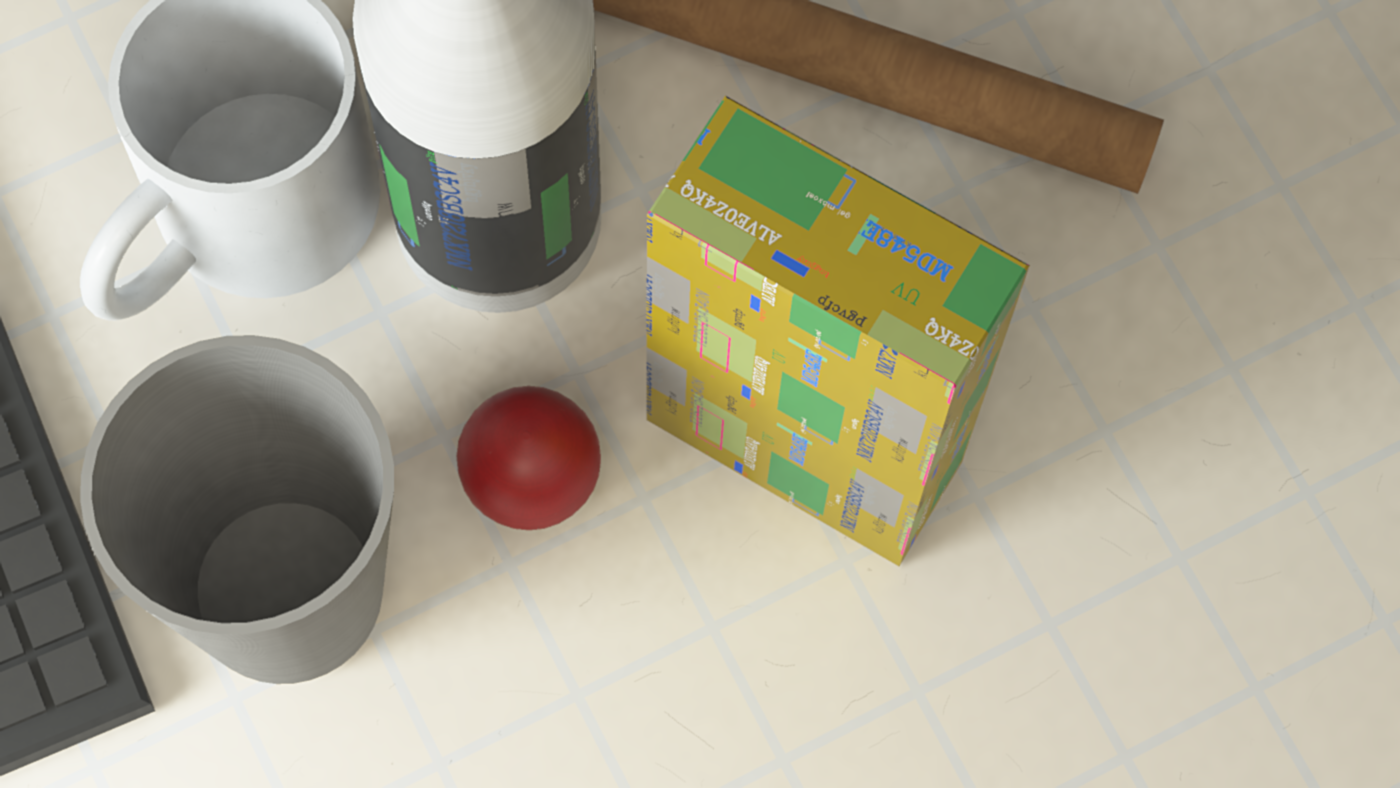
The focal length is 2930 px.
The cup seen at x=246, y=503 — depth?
35.2in
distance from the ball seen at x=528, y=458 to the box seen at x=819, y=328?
5.6in
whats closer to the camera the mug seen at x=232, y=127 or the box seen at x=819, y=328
The box
